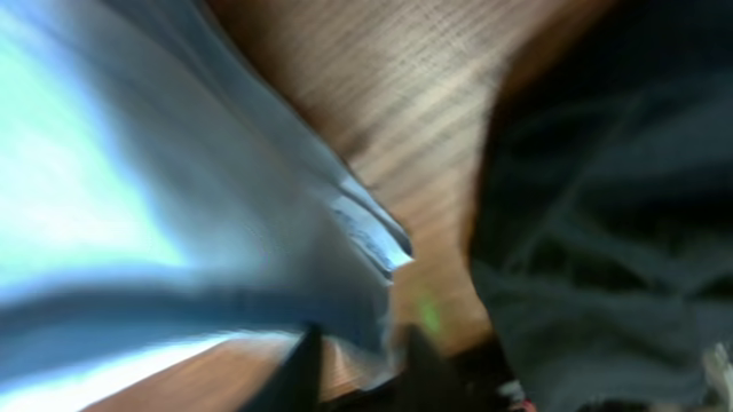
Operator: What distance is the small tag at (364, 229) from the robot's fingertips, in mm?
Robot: roughly 56 millimeters
